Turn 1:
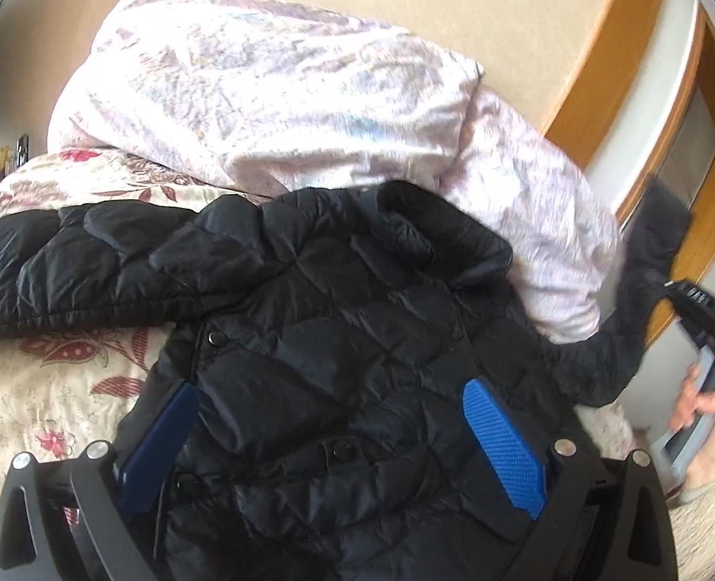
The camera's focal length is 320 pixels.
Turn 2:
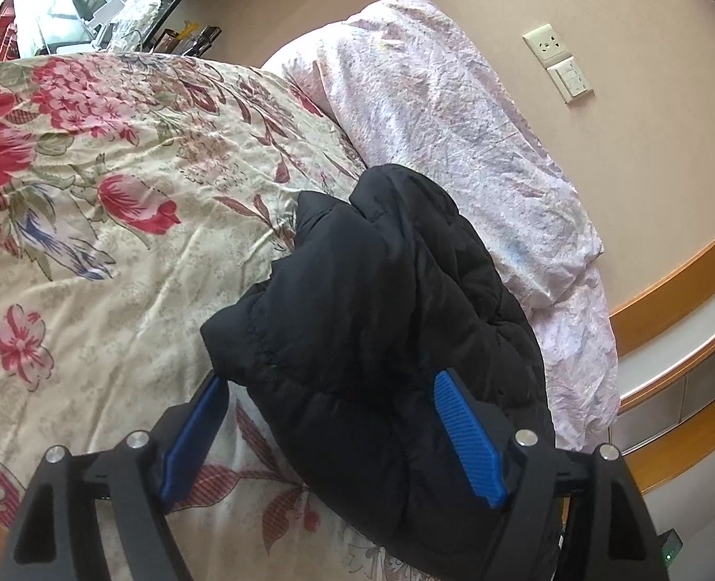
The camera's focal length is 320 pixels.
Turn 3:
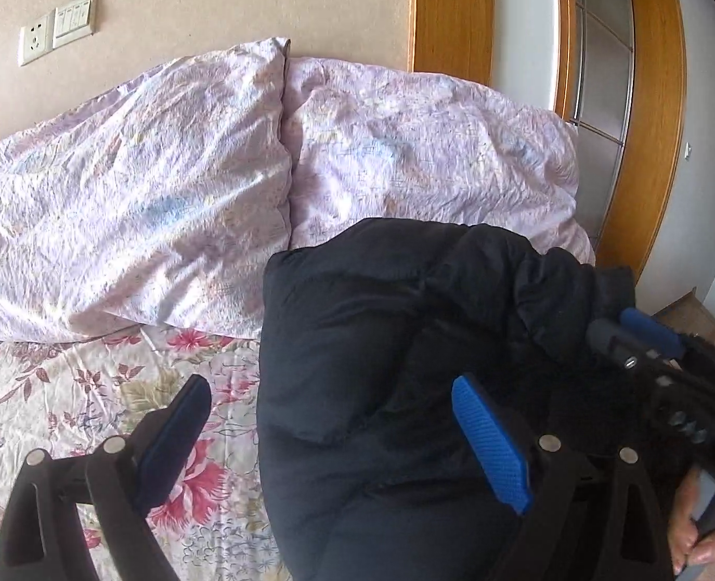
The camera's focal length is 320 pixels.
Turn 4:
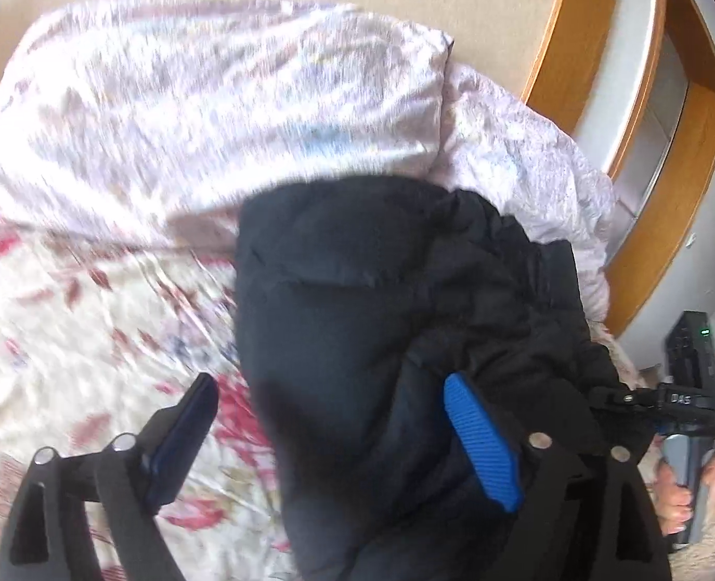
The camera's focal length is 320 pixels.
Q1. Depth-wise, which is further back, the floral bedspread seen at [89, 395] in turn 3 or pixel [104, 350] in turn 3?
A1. Farther: pixel [104, 350] in turn 3

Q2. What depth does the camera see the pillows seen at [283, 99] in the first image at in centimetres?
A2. It's 36.3 cm away.

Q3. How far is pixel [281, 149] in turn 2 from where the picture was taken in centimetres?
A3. Approximately 27.1 cm.

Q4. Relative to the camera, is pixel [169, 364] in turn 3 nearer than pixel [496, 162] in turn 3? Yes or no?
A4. yes

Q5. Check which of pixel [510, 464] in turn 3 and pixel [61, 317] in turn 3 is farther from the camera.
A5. Pixel [61, 317] in turn 3 is further.

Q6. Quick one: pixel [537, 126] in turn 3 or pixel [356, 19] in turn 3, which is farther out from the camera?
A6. Pixel [537, 126] in turn 3 sits farther back.

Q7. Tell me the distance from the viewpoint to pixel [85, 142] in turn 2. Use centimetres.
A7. Pixel [85, 142] in turn 2 sits about 10.2 cm away.

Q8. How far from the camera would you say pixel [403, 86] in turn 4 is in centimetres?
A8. Estimated at 31.9 cm.

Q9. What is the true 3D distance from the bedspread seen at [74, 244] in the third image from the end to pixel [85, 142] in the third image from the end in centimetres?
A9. Around 6.2 cm, point to point.

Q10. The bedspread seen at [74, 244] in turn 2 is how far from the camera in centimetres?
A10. The bedspread seen at [74, 244] in turn 2 sits about 8.9 cm away.

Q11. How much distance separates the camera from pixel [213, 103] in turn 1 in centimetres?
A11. 34.0 cm.

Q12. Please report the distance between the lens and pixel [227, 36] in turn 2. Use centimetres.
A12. The camera is 56.5 cm from pixel [227, 36] in turn 2.

